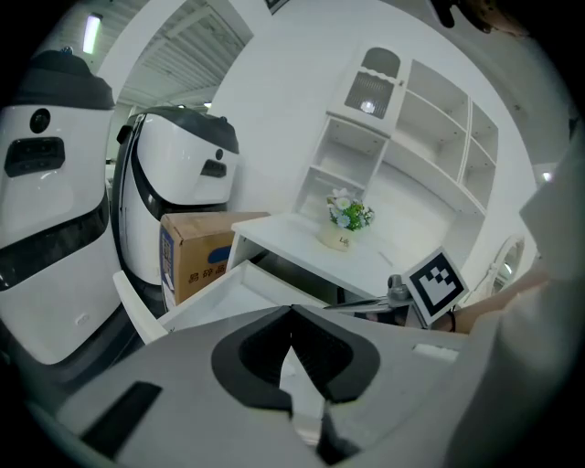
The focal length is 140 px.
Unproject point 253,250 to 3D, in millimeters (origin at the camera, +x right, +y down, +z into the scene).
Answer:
(-132, 55, 463)

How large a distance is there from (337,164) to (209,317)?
911mm

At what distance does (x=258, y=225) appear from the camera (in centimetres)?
36.9

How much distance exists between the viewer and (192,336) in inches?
2.03

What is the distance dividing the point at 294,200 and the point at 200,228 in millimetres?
402

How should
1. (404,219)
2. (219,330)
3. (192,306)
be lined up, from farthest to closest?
(404,219), (192,306), (219,330)

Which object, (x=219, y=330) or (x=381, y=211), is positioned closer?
(x=219, y=330)

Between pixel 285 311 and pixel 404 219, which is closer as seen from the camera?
pixel 285 311

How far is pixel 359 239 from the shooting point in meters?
0.810

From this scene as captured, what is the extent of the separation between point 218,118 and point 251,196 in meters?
0.544

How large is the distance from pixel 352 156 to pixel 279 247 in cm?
74.8

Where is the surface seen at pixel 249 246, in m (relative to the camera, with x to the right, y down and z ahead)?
(-0.132, 0.035, 0.420)

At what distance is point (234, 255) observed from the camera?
351 millimetres

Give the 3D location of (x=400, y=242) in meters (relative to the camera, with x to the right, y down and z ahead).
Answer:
(0.690, 0.049, 0.743)

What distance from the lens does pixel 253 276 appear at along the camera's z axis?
1.315ft

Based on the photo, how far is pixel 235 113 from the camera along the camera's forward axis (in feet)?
2.782

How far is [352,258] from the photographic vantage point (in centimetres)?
44.6

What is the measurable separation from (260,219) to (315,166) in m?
0.349

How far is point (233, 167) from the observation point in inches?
28.31

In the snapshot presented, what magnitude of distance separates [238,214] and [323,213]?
494mm

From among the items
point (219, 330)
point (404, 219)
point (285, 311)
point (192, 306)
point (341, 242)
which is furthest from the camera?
point (404, 219)

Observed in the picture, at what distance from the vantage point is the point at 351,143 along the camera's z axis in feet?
2.082

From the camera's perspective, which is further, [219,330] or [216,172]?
[216,172]
